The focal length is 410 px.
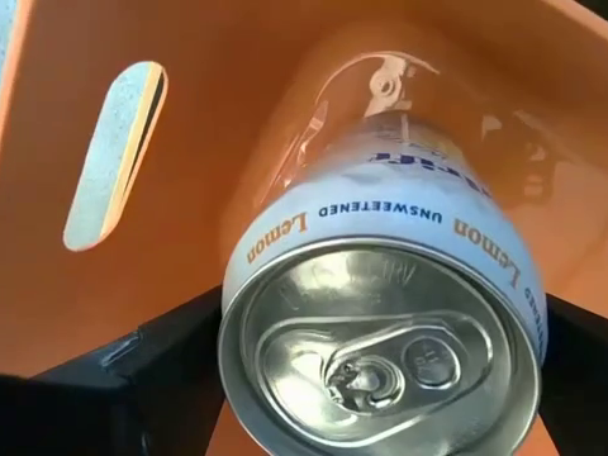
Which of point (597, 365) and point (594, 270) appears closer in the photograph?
point (597, 365)

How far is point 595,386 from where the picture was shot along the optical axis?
0.228 ft

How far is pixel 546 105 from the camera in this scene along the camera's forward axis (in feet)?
0.497

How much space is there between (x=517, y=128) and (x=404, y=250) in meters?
0.122

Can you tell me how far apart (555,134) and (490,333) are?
4.73 inches

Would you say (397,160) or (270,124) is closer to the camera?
(397,160)

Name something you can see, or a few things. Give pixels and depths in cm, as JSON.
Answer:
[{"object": "soda can", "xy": [386, 318], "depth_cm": 7.6}]

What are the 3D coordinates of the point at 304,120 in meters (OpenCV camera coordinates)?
(0.001, -0.047, 0.183)

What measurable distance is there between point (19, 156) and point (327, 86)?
0.116m

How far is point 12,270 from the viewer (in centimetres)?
11.7

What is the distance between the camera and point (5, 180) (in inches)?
3.93

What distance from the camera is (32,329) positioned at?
13.6cm

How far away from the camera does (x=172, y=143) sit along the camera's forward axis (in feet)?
0.469

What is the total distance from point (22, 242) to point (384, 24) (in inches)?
5.59

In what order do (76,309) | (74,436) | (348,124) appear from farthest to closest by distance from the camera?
1. (348,124)
2. (76,309)
3. (74,436)

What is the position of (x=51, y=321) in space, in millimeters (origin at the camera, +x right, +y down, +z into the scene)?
(-85, 31, 141)

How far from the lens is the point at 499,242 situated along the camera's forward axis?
76 millimetres

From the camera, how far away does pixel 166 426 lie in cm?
6.9
